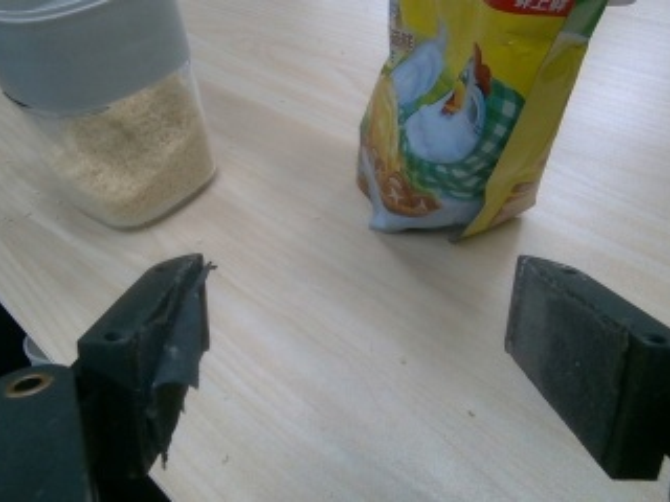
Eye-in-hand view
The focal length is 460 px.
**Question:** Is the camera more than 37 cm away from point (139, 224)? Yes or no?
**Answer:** No.

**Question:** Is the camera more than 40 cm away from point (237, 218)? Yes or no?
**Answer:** No.

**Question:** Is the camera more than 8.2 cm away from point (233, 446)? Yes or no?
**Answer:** Yes.

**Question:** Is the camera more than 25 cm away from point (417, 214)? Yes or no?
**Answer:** No.

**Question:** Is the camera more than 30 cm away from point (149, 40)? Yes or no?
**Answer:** No.

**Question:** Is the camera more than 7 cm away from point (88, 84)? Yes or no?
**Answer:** Yes.

